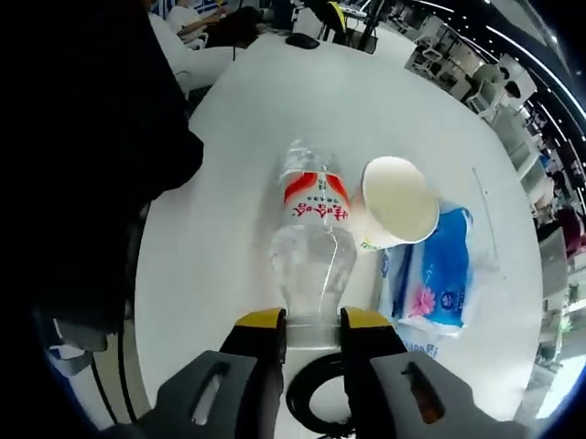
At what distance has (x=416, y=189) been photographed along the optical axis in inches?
6.44

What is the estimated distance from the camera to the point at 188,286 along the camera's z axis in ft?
0.517

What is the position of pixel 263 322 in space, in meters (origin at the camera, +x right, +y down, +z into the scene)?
(-0.023, 0.051, 0.088)

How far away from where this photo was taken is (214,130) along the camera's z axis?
0.225m

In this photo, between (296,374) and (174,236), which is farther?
(174,236)

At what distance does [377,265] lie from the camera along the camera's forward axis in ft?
0.673

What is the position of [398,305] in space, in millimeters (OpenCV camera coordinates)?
(94, 86, 172)

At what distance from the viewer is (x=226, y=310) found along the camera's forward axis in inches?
6.29

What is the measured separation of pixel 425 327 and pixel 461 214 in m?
0.137

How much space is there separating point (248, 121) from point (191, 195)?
13.4 cm

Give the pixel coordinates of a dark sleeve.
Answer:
(82, 183)

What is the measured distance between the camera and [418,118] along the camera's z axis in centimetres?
35.4

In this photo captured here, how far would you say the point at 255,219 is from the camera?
0.645ft

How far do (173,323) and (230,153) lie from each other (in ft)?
0.679

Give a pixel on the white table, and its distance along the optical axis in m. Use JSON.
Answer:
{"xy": [366, 101], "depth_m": 0.323}

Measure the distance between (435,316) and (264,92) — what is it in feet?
1.312

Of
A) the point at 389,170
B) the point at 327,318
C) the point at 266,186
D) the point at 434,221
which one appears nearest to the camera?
the point at 327,318

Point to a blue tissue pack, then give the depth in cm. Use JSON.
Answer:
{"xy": [435, 274], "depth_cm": 17.0}

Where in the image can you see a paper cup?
[396,201]

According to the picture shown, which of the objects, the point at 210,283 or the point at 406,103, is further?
the point at 406,103

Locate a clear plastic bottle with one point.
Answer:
[314,233]

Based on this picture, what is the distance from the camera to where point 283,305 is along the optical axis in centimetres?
17.3
